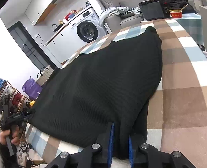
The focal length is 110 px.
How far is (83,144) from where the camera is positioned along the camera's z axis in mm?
147

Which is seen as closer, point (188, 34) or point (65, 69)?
point (188, 34)

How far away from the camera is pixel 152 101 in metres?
0.15

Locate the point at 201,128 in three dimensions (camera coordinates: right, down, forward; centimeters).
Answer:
(12.0, 5.0, 7.8)

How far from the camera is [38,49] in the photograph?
2.79m

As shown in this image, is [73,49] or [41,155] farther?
[73,49]

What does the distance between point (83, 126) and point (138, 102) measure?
108 millimetres

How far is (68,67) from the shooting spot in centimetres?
48.7

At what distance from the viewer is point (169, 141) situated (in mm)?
94

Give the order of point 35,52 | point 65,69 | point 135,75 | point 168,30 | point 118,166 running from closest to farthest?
point 118,166 < point 135,75 < point 168,30 < point 65,69 < point 35,52

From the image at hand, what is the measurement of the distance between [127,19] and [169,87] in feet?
5.54

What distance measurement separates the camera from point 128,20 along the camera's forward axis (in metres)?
1.42

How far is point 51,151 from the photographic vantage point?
0.19m

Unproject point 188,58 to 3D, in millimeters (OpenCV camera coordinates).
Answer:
(175, -63, 165)

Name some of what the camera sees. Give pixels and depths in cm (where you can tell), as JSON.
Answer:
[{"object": "red tin", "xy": [175, 13]}, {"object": "black knit garment", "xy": [101, 85], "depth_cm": 22.2}, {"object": "dark tablet", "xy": [152, 9]}]

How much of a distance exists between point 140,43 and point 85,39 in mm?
2234

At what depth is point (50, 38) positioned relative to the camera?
2672 mm

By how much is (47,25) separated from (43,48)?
850 millimetres
